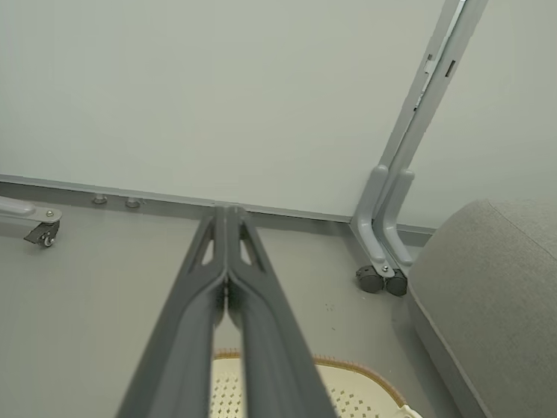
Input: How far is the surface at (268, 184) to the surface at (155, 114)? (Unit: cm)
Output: Around 34.1 centimetres
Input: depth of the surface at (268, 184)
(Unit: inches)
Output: Around 38.8 inches
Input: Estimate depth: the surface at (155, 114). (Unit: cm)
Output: Around 83.3 centimetres
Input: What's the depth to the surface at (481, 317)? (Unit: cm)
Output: Around 61.9 centimetres
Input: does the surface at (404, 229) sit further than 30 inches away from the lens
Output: Yes
